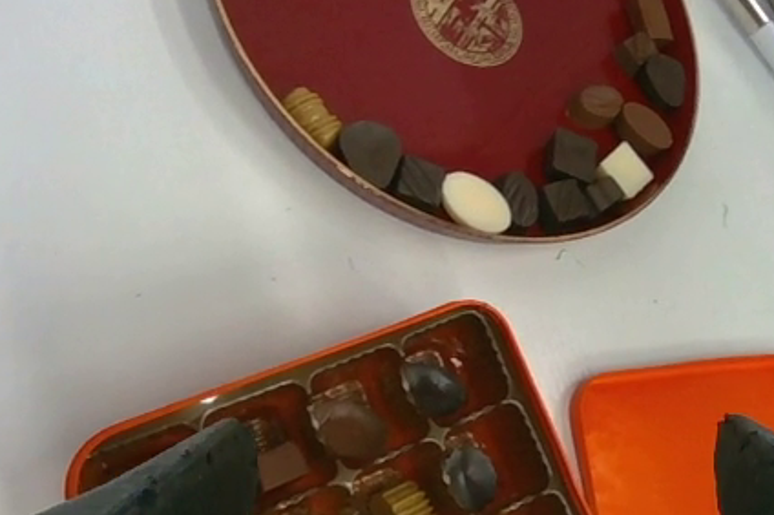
If the image were flipped vertically, which would be further left, the round gold emblem or the orange lid?
Answer: the round gold emblem
If the orange lid is going to bump into the round gold emblem by moving sideways, it has to move which way in the picture, right or left?
Answer: left
After mirroring the image left-to-right, which would appear higher, the orange lid or the round gold emblem?
Answer: the round gold emblem
